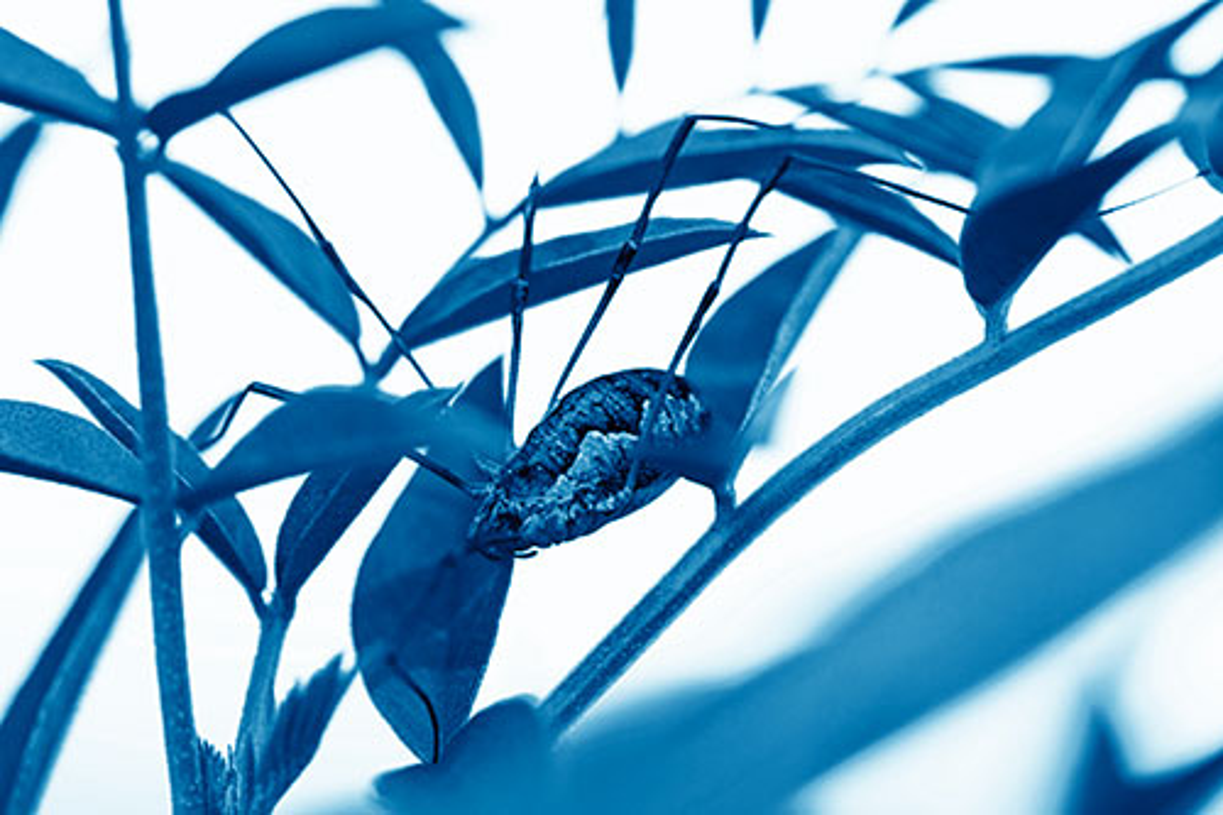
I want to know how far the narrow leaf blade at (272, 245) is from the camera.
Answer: 7.3 centimeters
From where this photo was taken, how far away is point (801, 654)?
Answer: 7.1 centimeters
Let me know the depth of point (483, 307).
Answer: 7.5 centimeters
